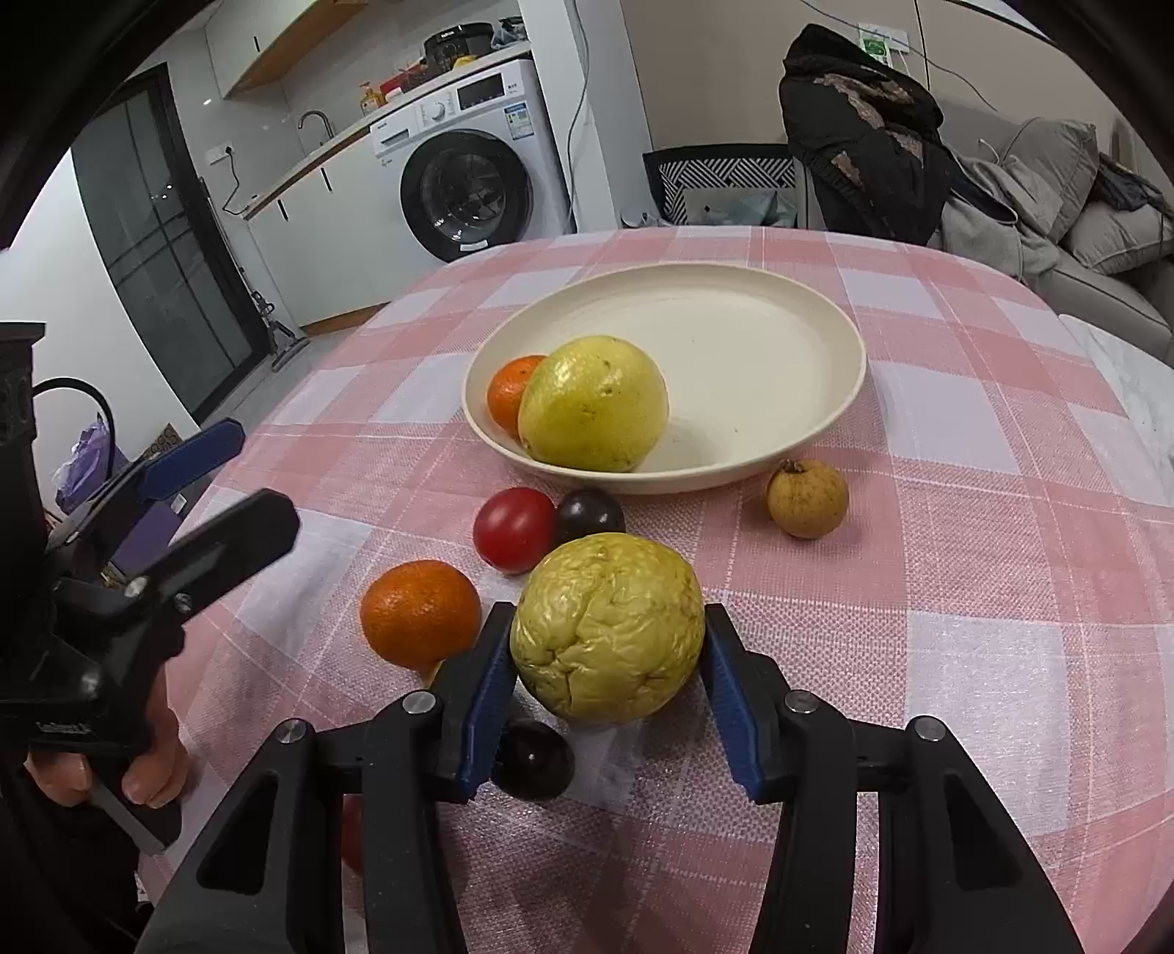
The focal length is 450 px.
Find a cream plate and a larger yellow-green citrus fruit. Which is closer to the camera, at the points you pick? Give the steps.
Cream plate: pixel (760, 362), depth ≈ 21.3 cm
Larger yellow-green citrus fruit: pixel (609, 621), depth ≈ 9.1 cm
Compare the depths: 9.1 < 21.3
Answer: larger yellow-green citrus fruit
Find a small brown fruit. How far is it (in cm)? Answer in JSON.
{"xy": [808, 492], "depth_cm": 13.3}
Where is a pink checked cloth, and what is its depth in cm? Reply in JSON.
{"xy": [992, 584], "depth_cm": 11.7}
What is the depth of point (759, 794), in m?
0.063
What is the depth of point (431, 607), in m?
0.125
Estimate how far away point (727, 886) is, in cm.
8.4
